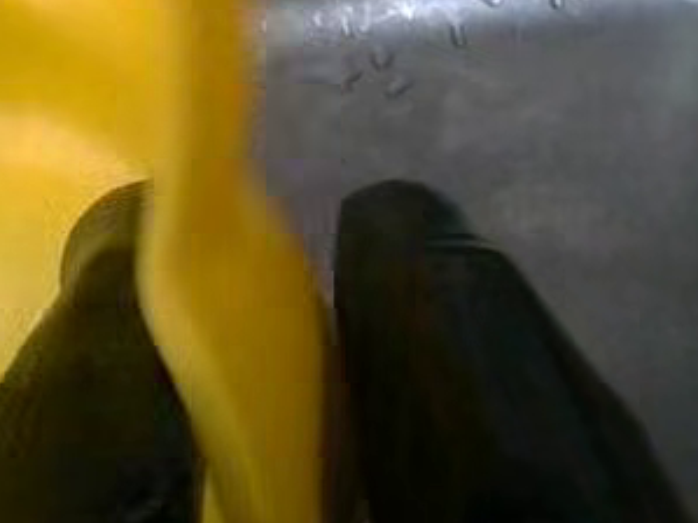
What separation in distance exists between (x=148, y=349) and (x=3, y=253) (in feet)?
0.199

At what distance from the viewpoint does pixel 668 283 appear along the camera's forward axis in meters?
0.265

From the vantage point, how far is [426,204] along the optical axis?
0.288 feet

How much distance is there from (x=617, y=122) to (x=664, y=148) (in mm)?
15

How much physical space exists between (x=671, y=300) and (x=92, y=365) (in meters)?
0.224

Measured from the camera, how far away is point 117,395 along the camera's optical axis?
2.39 inches

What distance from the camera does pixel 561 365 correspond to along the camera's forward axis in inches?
2.68

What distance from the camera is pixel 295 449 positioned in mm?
66

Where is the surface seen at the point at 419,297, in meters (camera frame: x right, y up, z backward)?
(0.005, -0.003, -0.071)

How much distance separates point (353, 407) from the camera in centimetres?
7.4

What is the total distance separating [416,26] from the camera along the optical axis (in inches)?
11.69

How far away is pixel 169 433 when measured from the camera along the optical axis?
0.060 m

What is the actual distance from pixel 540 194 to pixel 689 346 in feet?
0.191

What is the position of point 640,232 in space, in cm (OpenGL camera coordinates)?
(7.8, 0.9, -27.4)

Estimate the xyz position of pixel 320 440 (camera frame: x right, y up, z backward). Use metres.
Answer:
(-0.002, -0.013, -0.070)

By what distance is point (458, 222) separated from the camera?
0.084 metres

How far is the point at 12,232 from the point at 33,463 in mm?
62
